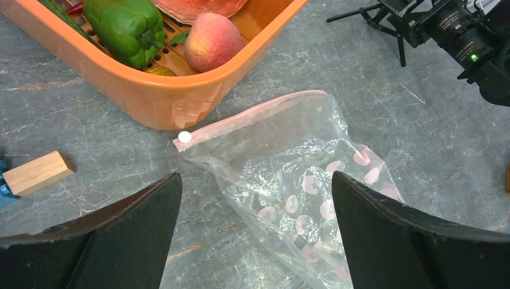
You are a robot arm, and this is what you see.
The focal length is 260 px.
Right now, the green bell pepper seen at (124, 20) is 244 mm from the gripper tips.
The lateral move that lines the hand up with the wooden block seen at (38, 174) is 223 mm to the left.
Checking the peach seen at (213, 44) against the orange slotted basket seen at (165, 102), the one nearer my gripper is the orange slotted basket.
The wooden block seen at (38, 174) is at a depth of 262 mm.
